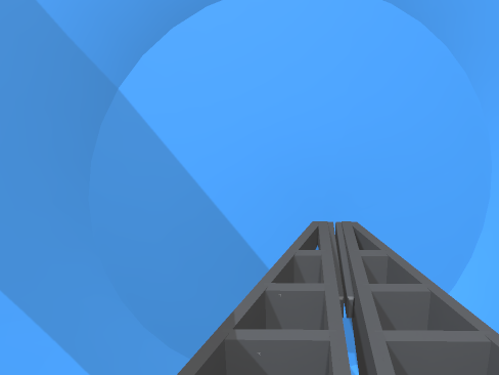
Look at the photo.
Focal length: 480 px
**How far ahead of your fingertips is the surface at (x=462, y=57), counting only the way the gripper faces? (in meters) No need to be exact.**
~0.02 meters

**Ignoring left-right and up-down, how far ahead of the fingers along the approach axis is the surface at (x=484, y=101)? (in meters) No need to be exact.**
~0.02 meters

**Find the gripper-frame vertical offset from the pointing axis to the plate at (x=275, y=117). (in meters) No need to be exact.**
up by 0.03 meters

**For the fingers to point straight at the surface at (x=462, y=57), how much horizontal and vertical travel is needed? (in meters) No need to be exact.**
right by 0.04 meters, up by 0.05 meters

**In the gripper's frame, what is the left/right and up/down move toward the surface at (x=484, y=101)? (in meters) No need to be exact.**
right by 0.05 meters, up by 0.03 meters

